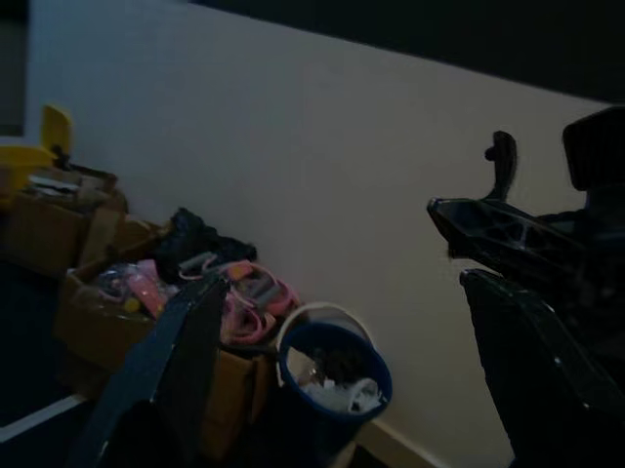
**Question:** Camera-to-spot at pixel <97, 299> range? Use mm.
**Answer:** 839 millimetres.

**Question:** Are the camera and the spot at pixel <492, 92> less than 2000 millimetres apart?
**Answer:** Yes.

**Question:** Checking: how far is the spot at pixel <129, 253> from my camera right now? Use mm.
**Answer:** 1025 millimetres.

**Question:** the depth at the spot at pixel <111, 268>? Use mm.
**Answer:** 912 millimetres.

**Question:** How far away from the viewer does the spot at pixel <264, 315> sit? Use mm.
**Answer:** 974 millimetres.

